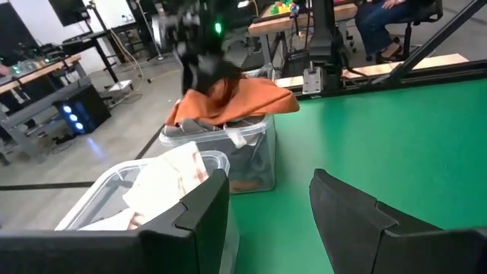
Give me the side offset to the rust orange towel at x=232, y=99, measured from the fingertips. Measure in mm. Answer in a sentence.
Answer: Measured sideways from the fingers, the position of the rust orange towel at x=232, y=99 is 33 mm to the left.
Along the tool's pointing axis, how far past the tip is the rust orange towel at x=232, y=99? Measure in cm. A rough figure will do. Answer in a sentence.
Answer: Along the gripper's pointing direction, the rust orange towel at x=232, y=99 lies ahead of the fingertips by 31 cm.
